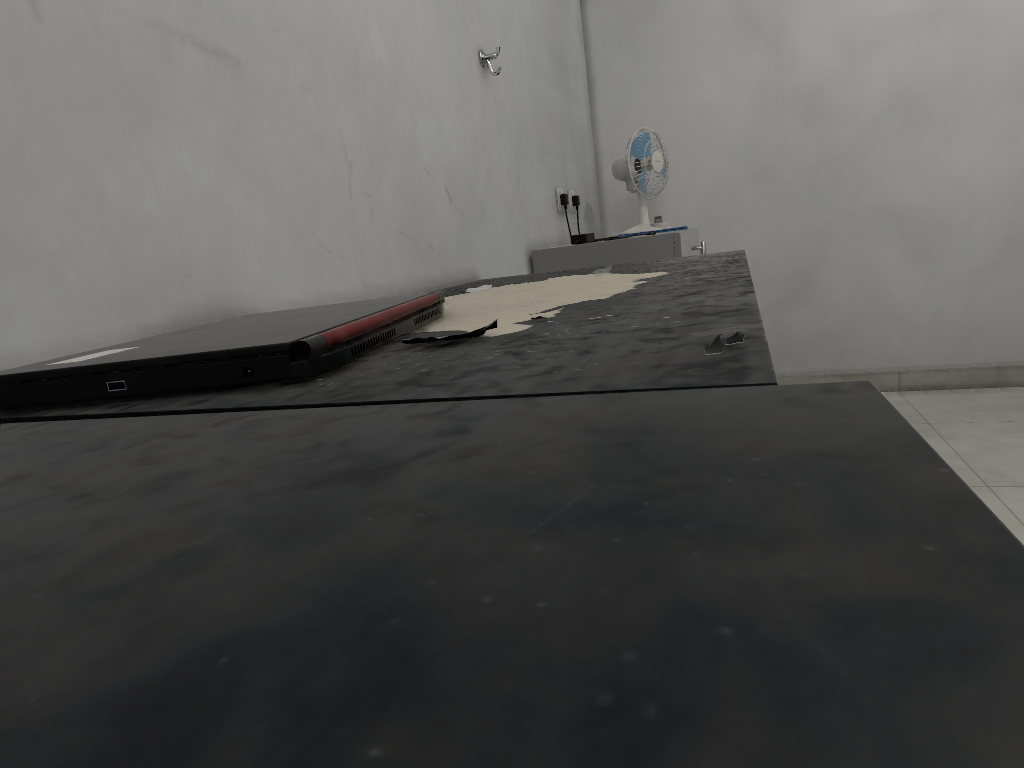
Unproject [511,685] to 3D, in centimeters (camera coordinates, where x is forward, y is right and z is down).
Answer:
(10.2, 0.0, 4.8)

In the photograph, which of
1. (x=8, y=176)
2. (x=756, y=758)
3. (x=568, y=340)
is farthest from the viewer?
(x=8, y=176)

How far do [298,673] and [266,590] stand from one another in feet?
0.119

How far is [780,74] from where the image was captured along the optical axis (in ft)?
8.650

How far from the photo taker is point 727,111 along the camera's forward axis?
2731 mm

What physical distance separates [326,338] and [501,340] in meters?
0.129

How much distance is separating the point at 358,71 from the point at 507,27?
37.32 inches

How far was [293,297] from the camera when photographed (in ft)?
3.006

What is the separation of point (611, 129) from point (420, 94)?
5.868ft

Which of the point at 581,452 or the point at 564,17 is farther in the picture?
the point at 564,17

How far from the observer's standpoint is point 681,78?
2758 millimetres

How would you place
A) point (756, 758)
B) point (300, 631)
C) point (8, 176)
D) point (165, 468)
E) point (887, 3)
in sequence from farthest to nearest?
point (887, 3) > point (8, 176) > point (165, 468) > point (300, 631) > point (756, 758)

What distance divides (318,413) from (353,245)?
805 millimetres

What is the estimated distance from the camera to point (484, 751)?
3.53 inches

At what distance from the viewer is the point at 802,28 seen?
2574 mm

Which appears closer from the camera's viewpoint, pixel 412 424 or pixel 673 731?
pixel 673 731

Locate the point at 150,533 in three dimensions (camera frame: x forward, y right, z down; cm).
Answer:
(18.7, -10.6, 4.4)

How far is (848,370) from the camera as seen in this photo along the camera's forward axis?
9.253 feet

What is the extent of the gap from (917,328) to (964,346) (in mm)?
191

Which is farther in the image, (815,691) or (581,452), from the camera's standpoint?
(581,452)

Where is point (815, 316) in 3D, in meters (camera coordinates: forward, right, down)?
(2.811, 1.334, -0.297)

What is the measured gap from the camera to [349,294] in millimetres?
1048

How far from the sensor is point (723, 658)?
10.2 centimetres
